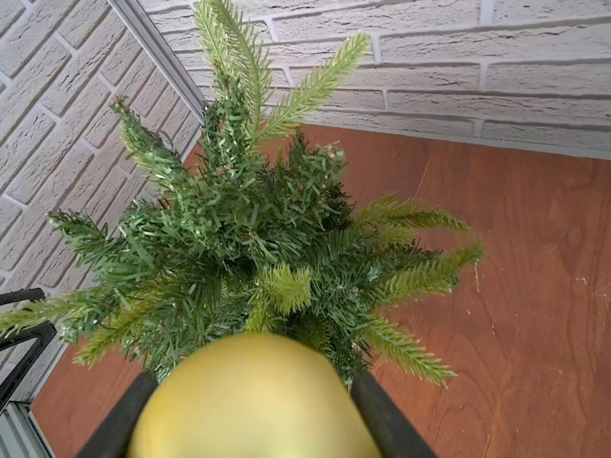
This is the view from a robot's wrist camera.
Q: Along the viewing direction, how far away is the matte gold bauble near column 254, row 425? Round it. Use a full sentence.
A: From the viewpoint of this photo, the matte gold bauble near column 254, row 425 is 7 cm away.
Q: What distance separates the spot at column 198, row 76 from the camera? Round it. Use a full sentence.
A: The image puts the spot at column 198, row 76 at a depth of 74 cm.
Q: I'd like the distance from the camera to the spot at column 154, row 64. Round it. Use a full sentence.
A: Looking through the camera, the spot at column 154, row 64 is about 70 cm away.
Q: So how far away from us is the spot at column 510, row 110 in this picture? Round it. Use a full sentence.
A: The camera is separated from the spot at column 510, row 110 by 49 cm.
